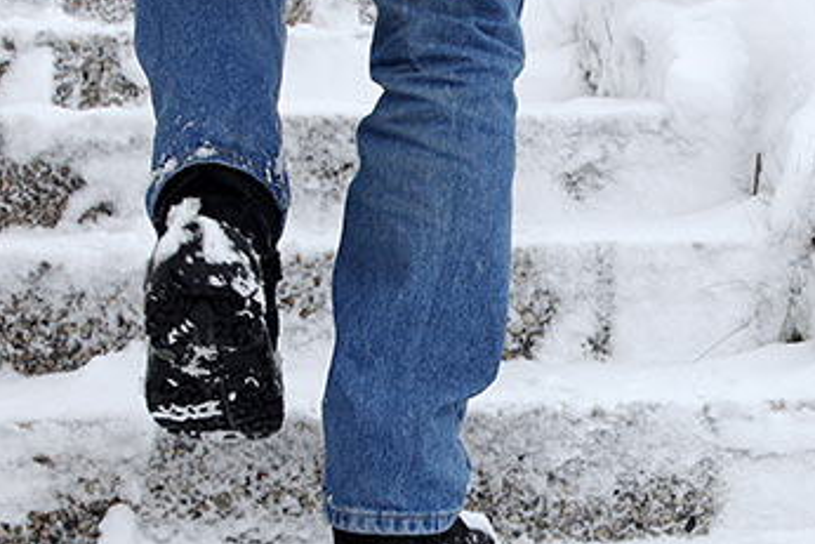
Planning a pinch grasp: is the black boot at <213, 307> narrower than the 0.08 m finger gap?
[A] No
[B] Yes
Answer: [A]
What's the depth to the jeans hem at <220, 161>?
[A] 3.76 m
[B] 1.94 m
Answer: [B]
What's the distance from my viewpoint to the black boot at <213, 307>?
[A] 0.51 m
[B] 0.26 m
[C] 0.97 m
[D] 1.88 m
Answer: [D]
